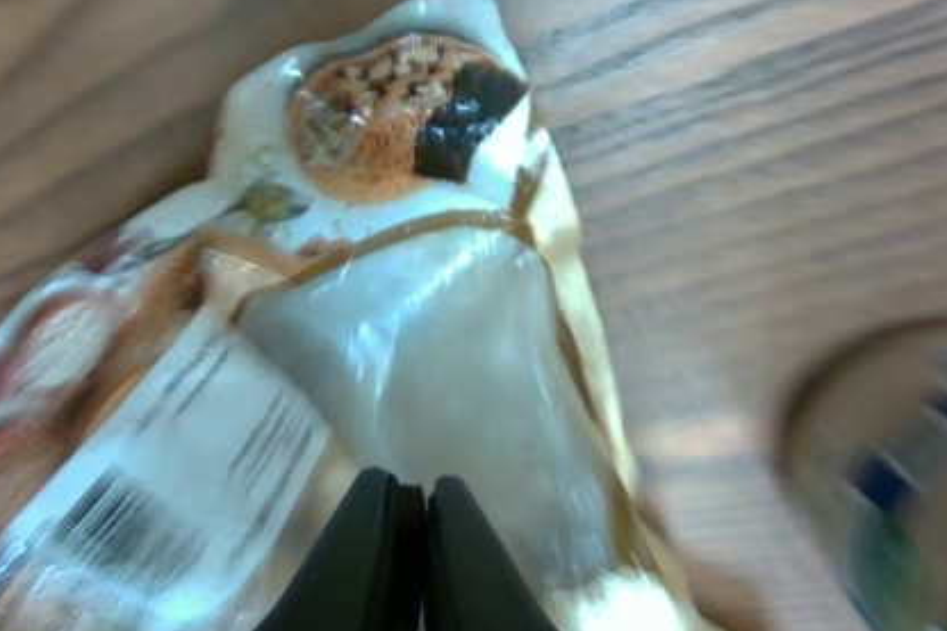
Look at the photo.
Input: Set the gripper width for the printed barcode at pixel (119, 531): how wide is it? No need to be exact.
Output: The span of the printed barcode at pixel (119, 531) from edge to edge is 16 mm.
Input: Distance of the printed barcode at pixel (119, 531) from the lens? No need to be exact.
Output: The printed barcode at pixel (119, 531) has a depth from the camera of 126 mm.
